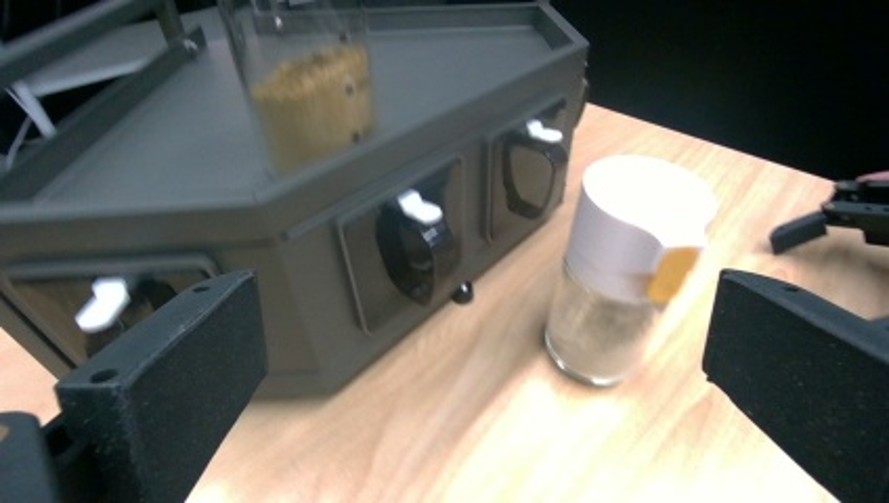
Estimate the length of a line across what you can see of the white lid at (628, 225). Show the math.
True span ≈ 5.4 cm
Edges: (575, 214), (706, 243)
Apparent span = √((706 − 575)² + (243 − 214)²) = 134 px
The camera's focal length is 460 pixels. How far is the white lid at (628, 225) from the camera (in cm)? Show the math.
Depth = focal length × true span / apparent span = 460 × 5.4 / 134 = 18.5 cm
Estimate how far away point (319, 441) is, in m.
0.232
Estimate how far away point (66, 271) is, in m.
0.165
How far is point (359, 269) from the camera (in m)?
0.207
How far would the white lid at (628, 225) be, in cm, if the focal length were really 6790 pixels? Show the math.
Depth = focal length × true span / apparent span = 6790 × 5.4 / 134 = 273.6 cm
